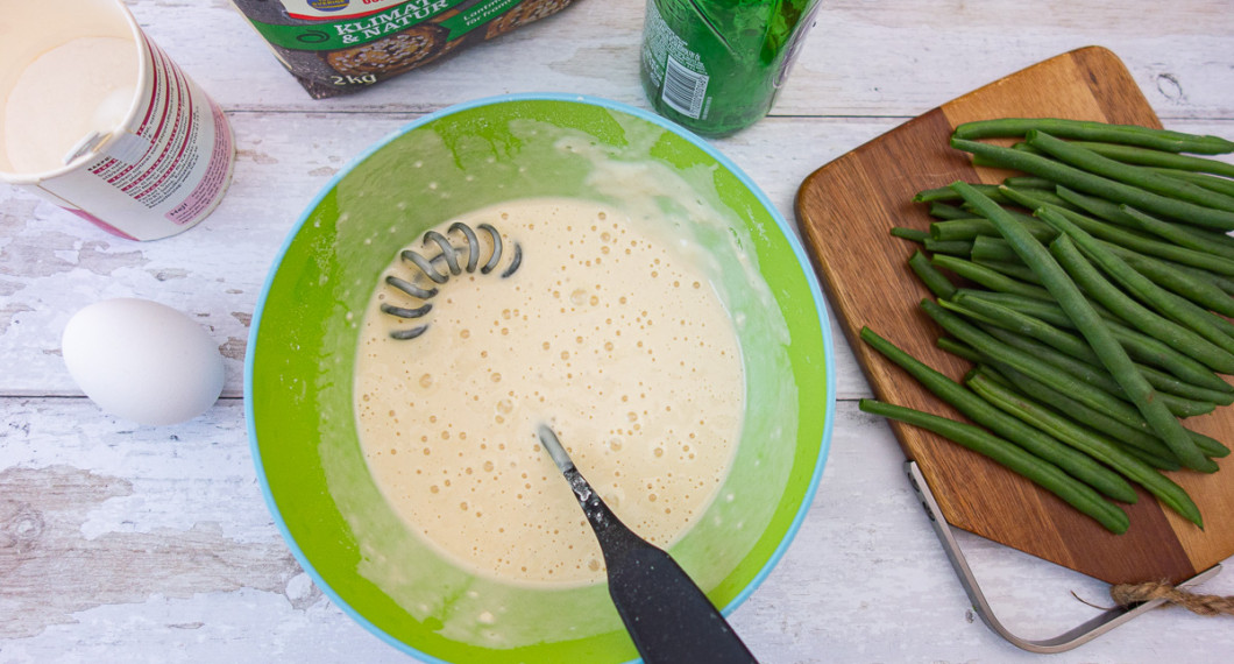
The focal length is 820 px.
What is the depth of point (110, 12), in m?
0.28
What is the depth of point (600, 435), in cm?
29.3
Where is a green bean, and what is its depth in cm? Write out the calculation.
Location: (1092, 329)
Opposite edges: (964, 183), (1206, 472)
Span in pixels = √((1206 − 964)² + (472 − 183)²) = 377 px
Actual span ≈ 13.1 cm
Depth = focal length × actual span / span in pixels = 820 × 13.1 / 377 = 28.5 cm
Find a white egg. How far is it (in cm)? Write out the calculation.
Location: (143, 360)
Opposite edges: (64, 331), (221, 390)
Span in pixels = √((221 − 64)² + (390 − 331)²) = 168 px
Actual span ≈ 5.5 cm
Depth = focal length × actual span / span in pixels = 820 × 5.5 / 168 = 26.8 cm
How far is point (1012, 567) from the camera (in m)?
0.32
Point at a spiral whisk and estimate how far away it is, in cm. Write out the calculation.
Location: (446, 270)
Opposite edges: (384, 312), (498, 232)
Span in pixels = √((498 − 384)² + (312 − 232)²) = 139 px
Actual span ≈ 5.0 cm
Depth = focal length × actual span / span in pixels = 820 × 5.0 / 139 = 29.5 cm
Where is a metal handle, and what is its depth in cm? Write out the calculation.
Location: (988, 614)
Opposite edges: (905, 471), (1117, 626)
Span in pixels = √((1117 − 905)² + (626 − 471)²) = 263 px
Actual span ≈ 9.9 cm
Depth = focal length × actual span / span in pixels = 820 × 9.9 / 263 = 30.9 cm
